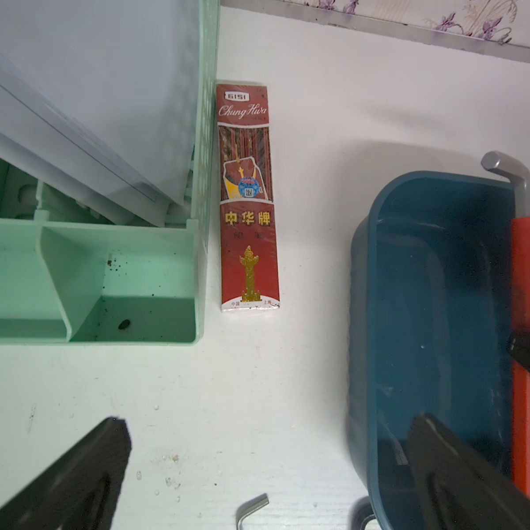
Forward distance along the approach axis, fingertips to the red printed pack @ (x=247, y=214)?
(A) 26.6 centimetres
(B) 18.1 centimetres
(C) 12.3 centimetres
B

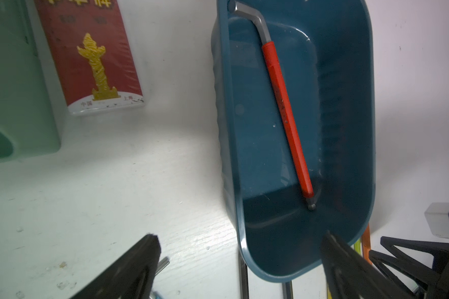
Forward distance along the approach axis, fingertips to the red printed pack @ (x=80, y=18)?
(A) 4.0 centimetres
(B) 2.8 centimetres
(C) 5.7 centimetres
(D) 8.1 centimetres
D

